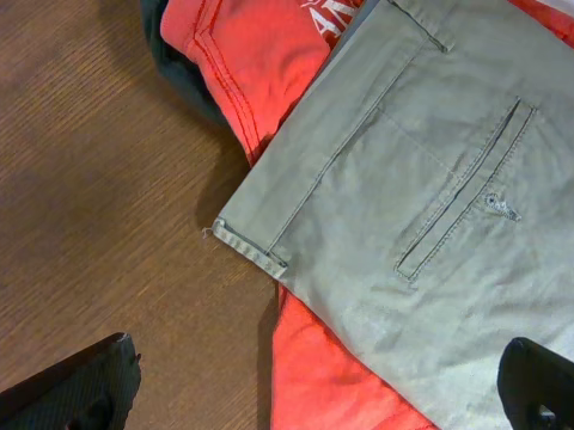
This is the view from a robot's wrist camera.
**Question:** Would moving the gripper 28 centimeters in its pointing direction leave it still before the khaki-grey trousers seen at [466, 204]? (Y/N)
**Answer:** N

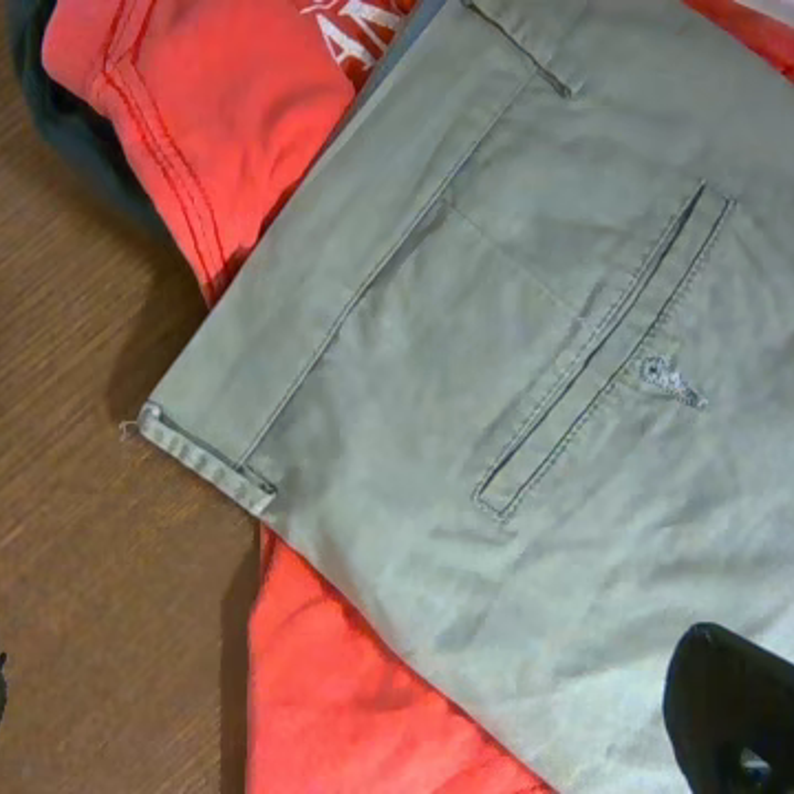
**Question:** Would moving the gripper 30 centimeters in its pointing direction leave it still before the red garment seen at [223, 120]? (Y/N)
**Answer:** N

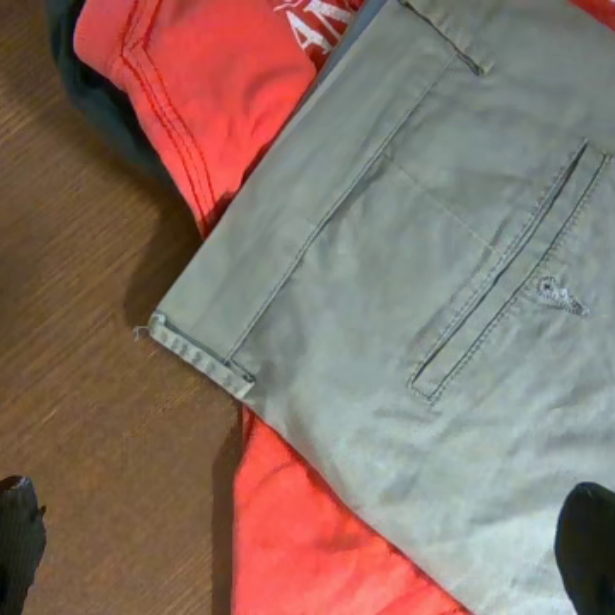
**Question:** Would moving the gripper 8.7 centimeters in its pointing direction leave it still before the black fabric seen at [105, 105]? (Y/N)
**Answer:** Y

